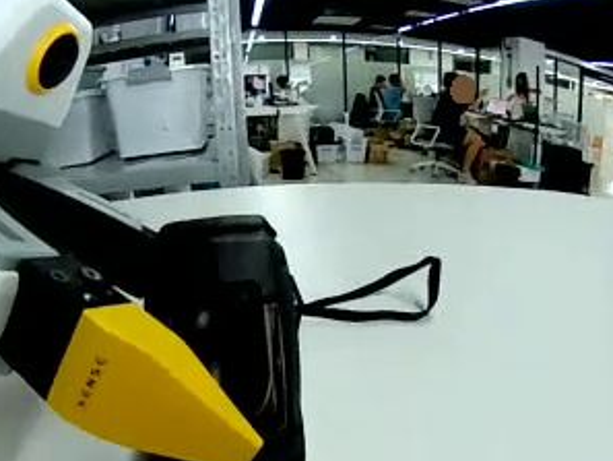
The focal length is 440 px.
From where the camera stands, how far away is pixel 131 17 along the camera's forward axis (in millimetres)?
1328

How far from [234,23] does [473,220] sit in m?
0.908

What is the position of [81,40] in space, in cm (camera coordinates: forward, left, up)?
(13.8, 8.0, 7.6)

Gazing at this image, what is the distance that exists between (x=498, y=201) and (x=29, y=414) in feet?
1.882

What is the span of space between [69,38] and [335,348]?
0.188 m

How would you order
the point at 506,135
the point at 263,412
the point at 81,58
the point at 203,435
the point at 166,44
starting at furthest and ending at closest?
the point at 506,135, the point at 166,44, the point at 81,58, the point at 263,412, the point at 203,435

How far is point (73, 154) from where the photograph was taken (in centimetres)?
122.7

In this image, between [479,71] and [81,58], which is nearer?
[81,58]

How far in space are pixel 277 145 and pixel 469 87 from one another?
2.354 metres

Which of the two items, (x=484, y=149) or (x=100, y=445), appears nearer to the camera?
(x=100, y=445)

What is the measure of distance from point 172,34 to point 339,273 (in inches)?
84.11

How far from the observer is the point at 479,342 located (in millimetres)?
227

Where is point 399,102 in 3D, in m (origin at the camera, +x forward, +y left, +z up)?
(5.619, -1.251, 1.750)

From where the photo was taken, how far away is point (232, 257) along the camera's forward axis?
4.74 inches

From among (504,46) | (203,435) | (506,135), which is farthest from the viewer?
(504,46)

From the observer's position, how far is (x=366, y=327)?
242mm

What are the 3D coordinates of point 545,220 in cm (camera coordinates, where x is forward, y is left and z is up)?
(48.3, -29.5, 2.6)

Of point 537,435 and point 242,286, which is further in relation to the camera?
point 537,435

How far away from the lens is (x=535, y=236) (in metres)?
0.416

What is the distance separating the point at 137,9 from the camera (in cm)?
123.9

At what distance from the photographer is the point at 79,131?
1209 mm

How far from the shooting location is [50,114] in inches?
5.70

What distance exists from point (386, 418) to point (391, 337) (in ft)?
0.218
